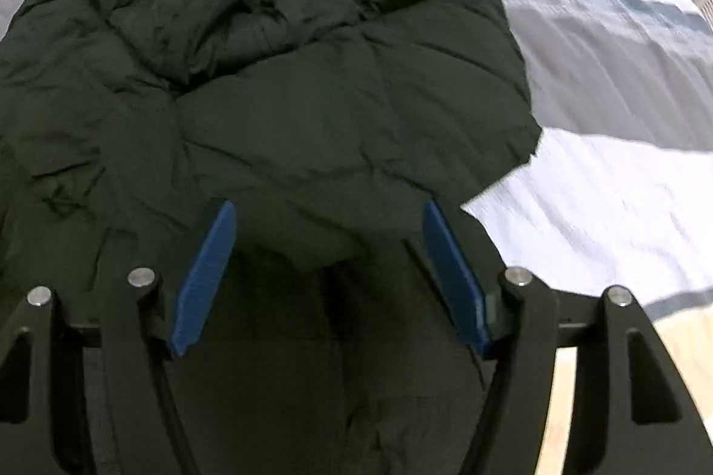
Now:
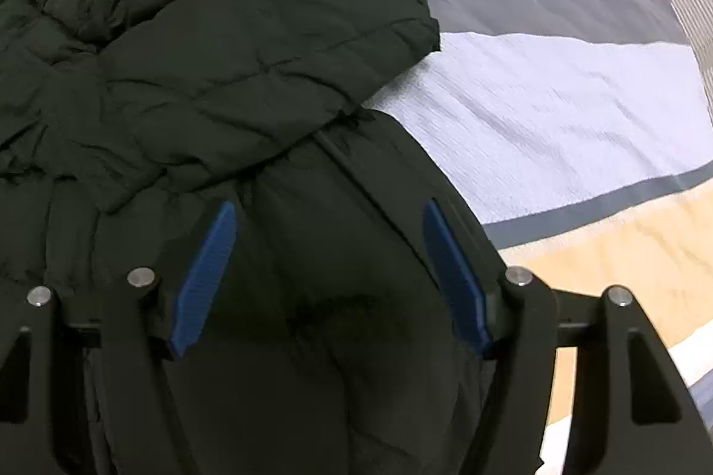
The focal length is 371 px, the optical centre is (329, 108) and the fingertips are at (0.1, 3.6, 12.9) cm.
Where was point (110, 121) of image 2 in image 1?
[183, 187]
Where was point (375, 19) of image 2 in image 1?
[488, 125]
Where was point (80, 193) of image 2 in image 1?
[138, 251]
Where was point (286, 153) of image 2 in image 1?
[373, 256]
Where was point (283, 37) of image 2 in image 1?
[391, 131]
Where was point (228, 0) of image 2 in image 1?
[334, 73]
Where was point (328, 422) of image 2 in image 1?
out of view
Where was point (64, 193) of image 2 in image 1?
[120, 248]
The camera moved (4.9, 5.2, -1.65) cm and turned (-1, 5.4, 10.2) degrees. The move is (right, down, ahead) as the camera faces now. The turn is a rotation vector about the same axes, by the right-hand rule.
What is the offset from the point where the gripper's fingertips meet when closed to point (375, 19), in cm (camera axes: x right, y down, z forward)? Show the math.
In image 1: (488, 125)
Lens distortion: small
Without the rotation = (488, 125) rotated by (1, -5.4, -10.2) degrees = (448, 94)
Disparity in y = 94 - 19 = 75 px
Pixels from centre = 94 - 108 = -14 px
Depth = (focal length * move down - pixels from centre * move ahead) / disparity = (371 * 5.2 - (-14) * (-1.65)) / 75 = (1929.2 - 23.1) / 75 = 1906.1 / 75 = 25.4 cm
Right of the camera: about 3.2 cm
Down from the camera: about -6.3 cm
Offset = (right, down, depth) - fingertips = (3.2, -6.3, 25.4) - (0.1, 3.6, 12.9) = (3.1, -9.9, 12.5) cm
Between the fingers? no
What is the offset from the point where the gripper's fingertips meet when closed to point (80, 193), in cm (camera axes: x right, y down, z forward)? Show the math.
In image 1: (138, 251)
Lens distortion: too large to triangulate
Depth: about 21.1 cm
Right of the camera: about -17.3 cm
Down from the camera: about 5.9 cm
Offset = (right, down, depth) - fingertips = (-17.3, 5.9, 21.1) - (0.1, 3.6, 12.9) = (-17.4, 2.3, 8.2) cm
Between the fingers? no
